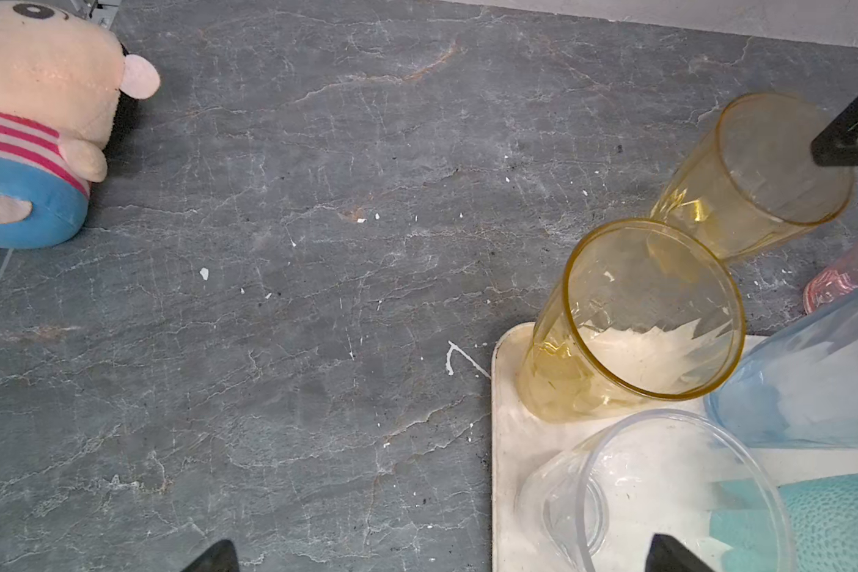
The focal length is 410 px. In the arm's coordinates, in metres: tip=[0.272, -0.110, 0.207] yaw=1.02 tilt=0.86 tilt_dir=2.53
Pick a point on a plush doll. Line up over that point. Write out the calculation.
Plush doll: at (31, 72)
Spot straight below the gripper: (419, 536)
Offset right in the image: about -0.273 m
Offset up in the image: about 0.274 m
Image right, in the arm's axes = (cos(yaw), sin(yaw)) = (cos(1.02), sin(1.02)) = (0.523, 0.852)
Image up, in the arm's axes = (-sin(yaw), cos(yaw)) = (-0.852, 0.523)
Move = offset right * image right + offset up * image up = -0.273 * (0.523, 0.852) + 0.274 * (-0.852, 0.523) = (-0.376, -0.089) m
Target = tip + move = (0.272, -0.110) + (-0.376, -0.089) = (-0.104, -0.199) m
Length of the move = sqrt((-0.376)^2 + (-0.089)^2) = 0.386 m
Lined up before moving (within 0.02 m)? 0.386 >= 0.02, so no
